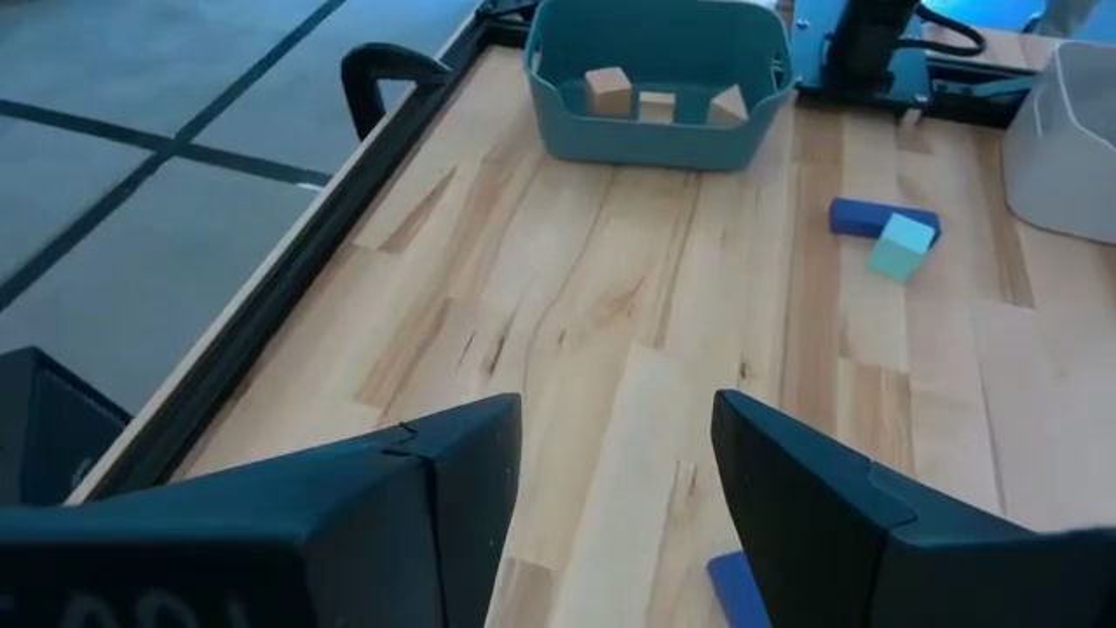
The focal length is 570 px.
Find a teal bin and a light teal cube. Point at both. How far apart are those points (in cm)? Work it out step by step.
Teal bin: pixel (691, 46), depth ≈ 50.1 cm
Light teal cube: pixel (904, 241), depth ≈ 38.6 cm
Offset in the image plane ≈ 22.5 cm
Depth offset = 50.1 − 38.6 = 11.5 cm
Straight-line distance = √(offset in the image plane² + depth offset²) = √(22.5² + 11.5²) = 25.3 cm
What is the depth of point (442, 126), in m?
0.51
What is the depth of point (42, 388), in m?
0.68
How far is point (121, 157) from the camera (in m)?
1.78
